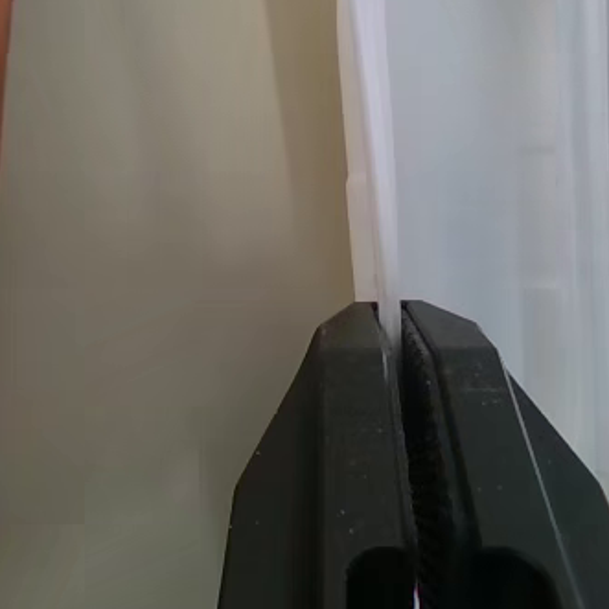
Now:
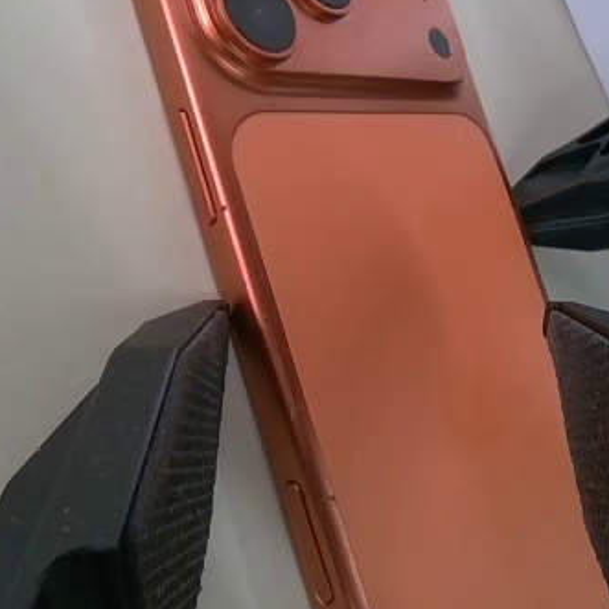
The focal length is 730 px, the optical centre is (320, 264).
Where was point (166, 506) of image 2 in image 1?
on the gripper
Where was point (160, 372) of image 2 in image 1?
on the gripper
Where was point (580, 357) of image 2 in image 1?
on the gripper
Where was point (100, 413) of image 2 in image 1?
on the gripper
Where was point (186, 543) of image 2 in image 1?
on the gripper
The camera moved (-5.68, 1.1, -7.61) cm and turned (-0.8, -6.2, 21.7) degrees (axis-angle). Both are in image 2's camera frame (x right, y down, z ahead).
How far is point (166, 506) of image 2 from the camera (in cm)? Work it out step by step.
In image 1: it moves with the camera, so can't triangulate
Depth ≈ 7.0 cm
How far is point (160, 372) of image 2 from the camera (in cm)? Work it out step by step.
In image 1: it moves with the camera, so can't triangulate
Depth ≈ 8.3 cm
